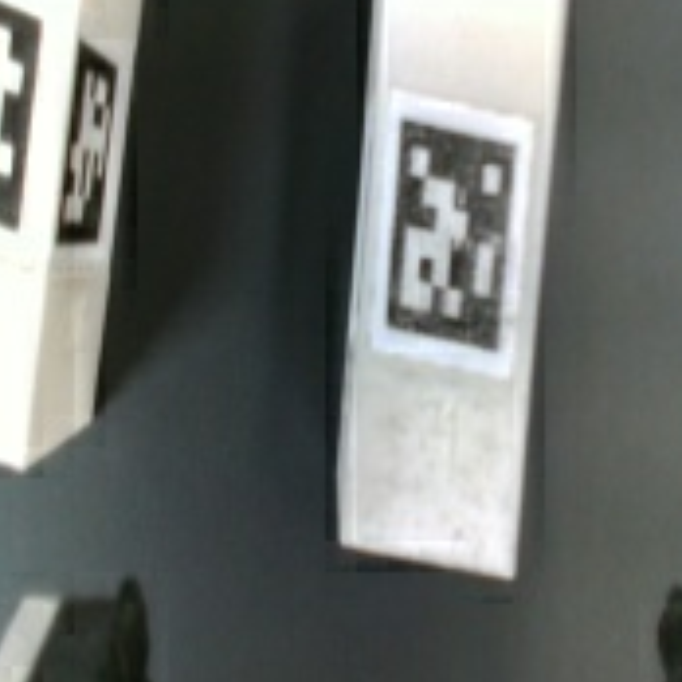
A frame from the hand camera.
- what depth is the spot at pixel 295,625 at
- Roughly 13.5 cm.
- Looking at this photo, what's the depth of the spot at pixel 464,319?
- I'd say 10.2 cm.
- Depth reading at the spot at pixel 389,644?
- I'd say 13.7 cm.
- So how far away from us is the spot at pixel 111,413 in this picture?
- Approximately 13.1 cm.
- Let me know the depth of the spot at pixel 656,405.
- Roughly 13.6 cm from the viewpoint.
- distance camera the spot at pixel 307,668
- About 13.6 cm from the camera.
